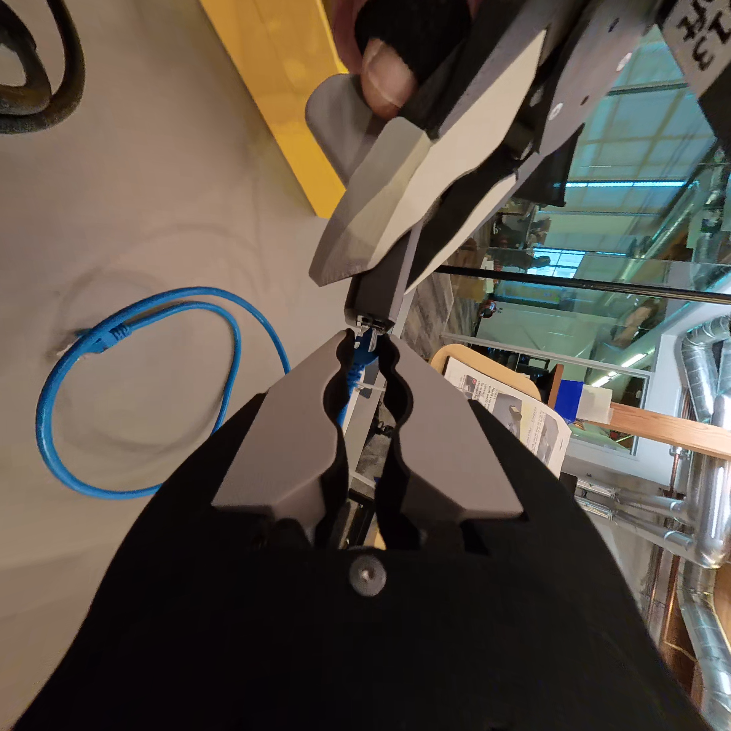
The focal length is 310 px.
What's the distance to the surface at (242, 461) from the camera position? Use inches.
2.9 inches
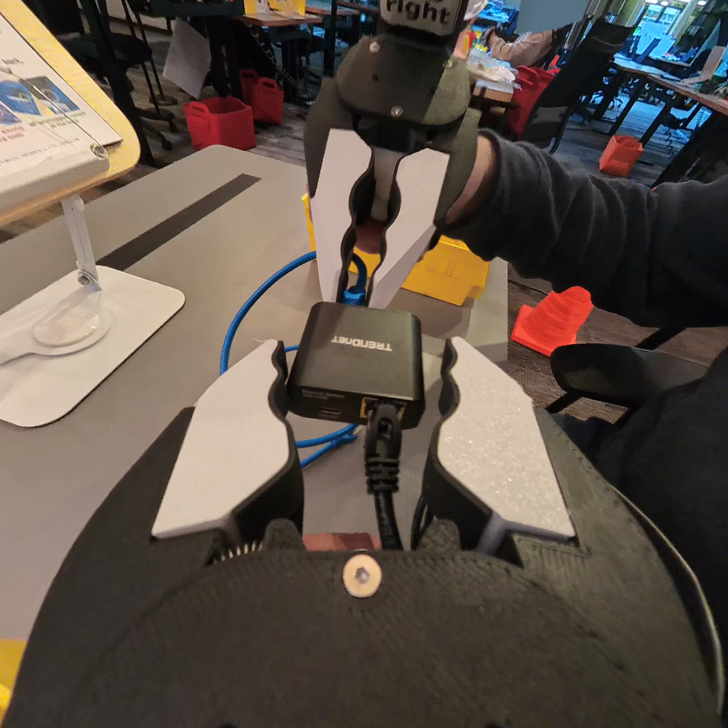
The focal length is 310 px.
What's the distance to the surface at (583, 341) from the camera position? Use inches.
62.6 inches
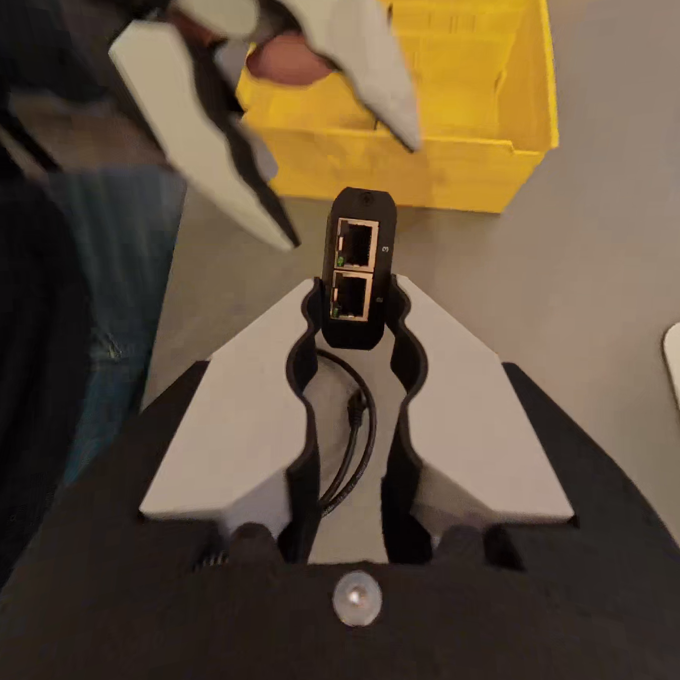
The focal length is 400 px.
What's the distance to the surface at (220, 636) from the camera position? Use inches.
1.9 inches
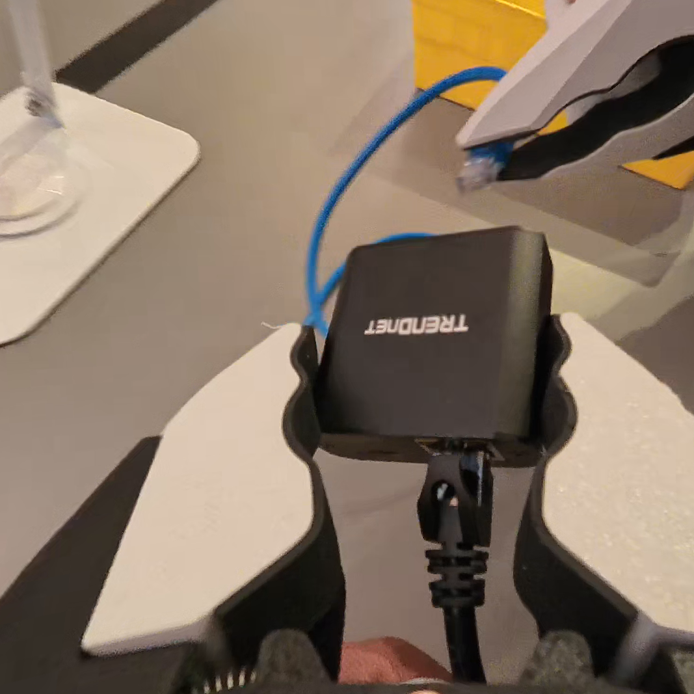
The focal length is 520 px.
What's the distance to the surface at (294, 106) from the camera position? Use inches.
19.3 inches
